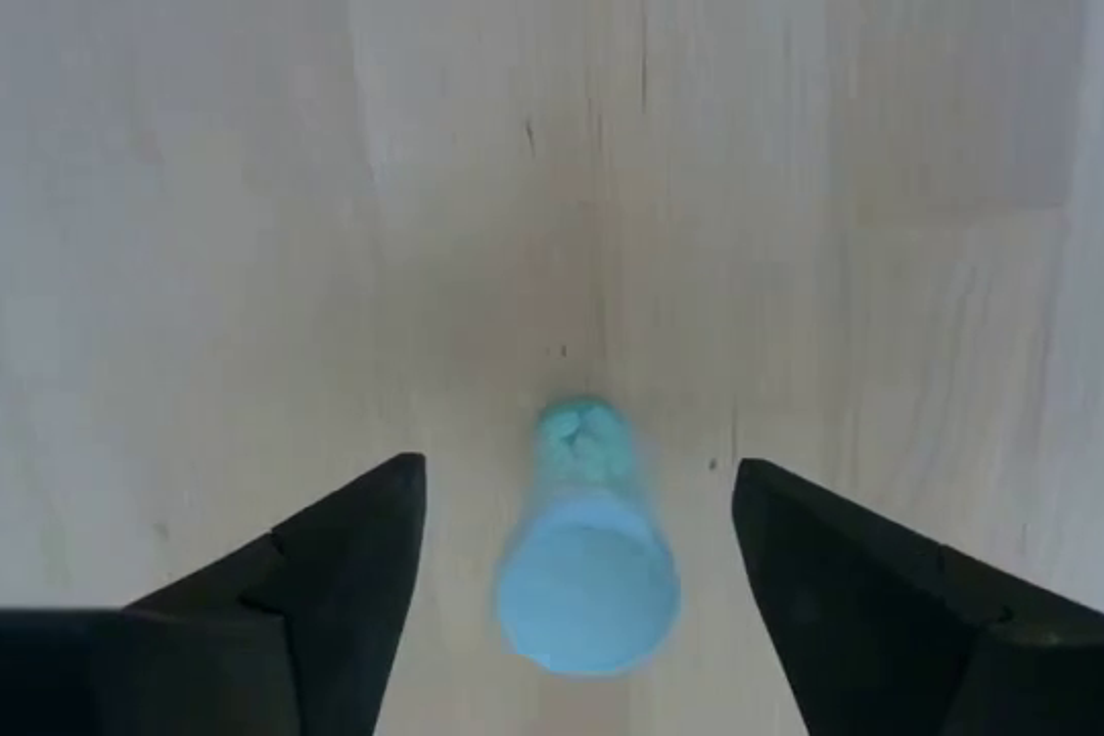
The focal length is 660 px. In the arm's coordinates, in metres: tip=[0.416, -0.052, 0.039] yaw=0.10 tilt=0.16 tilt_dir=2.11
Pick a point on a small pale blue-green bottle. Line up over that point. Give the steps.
Small pale blue-green bottle: at (583, 542)
Spot straight below the gripper: (584, 489)
Gap right in the image ≈ -0.001 m
Gap up in the image ≈ 0.001 m
Image right, in the arm's axes = (cos(yaw), sin(yaw)) = (cos(0.10), sin(0.10)) = (0.995, 0.100)
Image up, in the arm's axes = (-sin(yaw), cos(yaw)) = (-0.100, 0.995)
Move = gap right × image right + gap up × image up = -0.001 × (0.995, 0.100) + 0.001 × (-0.100, 0.995) = (-0.001, 0.001) m
New position = tip + move = (0.416, -0.052) + (-0.001, 0.001) = (0.415, -0.051) m
Distance to move = √((-0.001)² + 0.001²) = 0.001 m
Lined up before moving (within 0.02 m)? 0.001 < 0.02, so yes
